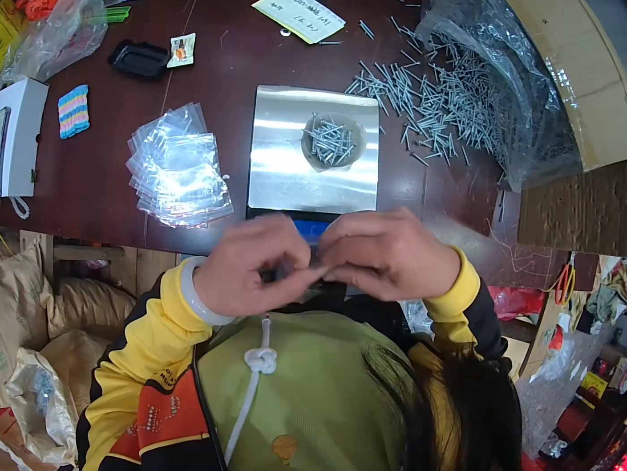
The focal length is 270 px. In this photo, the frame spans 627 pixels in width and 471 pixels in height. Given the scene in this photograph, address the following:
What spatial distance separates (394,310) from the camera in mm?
475

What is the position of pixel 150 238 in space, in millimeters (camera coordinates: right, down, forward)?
(-232, 2, 341)

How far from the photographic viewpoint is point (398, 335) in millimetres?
463

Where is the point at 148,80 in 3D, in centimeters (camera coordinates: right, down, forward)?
(-24.4, -24.6, 31.6)

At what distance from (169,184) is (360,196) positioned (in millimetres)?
257

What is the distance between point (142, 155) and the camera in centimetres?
32.6

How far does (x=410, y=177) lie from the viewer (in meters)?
0.392

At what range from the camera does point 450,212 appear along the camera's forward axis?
0.407 metres

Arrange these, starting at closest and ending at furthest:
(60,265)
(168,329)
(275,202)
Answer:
(168,329), (275,202), (60,265)

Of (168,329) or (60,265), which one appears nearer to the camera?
(168,329)

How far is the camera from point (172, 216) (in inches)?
13.34

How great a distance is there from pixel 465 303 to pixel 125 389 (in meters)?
0.365

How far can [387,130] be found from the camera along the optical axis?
14.87 inches

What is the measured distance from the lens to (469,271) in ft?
0.743

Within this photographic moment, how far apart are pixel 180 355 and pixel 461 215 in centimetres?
45.4

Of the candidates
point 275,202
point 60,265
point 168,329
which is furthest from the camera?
point 60,265

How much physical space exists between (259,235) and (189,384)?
5.45 inches

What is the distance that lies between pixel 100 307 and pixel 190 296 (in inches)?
24.16

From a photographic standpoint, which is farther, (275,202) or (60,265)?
(60,265)

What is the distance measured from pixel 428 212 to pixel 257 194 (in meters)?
0.259

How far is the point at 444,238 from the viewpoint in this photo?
0.411 meters

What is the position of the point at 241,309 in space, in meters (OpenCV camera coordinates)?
(-0.056, 0.058, 0.203)
